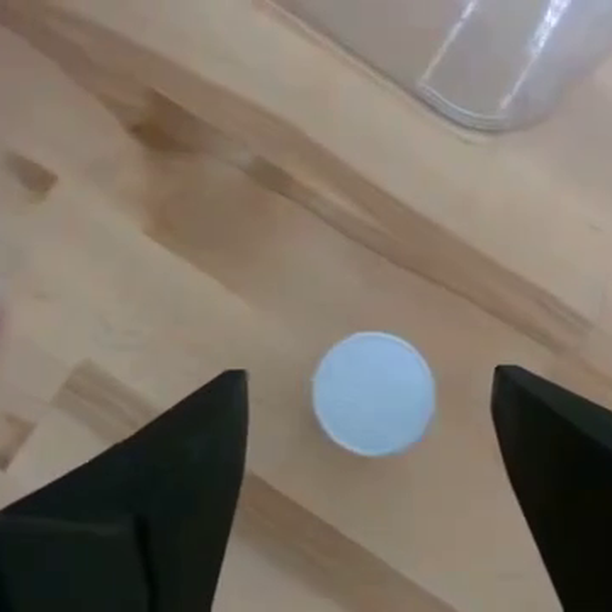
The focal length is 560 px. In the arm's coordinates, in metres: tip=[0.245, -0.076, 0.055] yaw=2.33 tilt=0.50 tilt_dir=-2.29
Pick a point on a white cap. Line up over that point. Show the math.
White cap: at (373, 390)
Spot straight below the gripper: (384, 400)
Error right in the picture ≈ -0.002 m
Error up in the picture ≈ 0.002 m
Picture right, in the arm's axes = (cos(yaw), sin(yaw)) = (cos(2.33), sin(2.33)) = (-0.688, 0.725)
Picture up, in the arm's axes = (-sin(yaw), cos(yaw)) = (-0.725, -0.688)
Move = error right × picture right + error up × picture up = -0.002 × (-0.688, 0.725) + 0.002 × (-0.725, -0.688) = (0.000, -0.003) m
New position = tip + move = (0.245, -0.076) + (0.000, -0.003) = (0.245, -0.079) m
Length of the move = √(0.000² + (-0.003)²) = 0.003 m
Already lined up (within 0.02 m)? 0.003 < 0.02, so yes
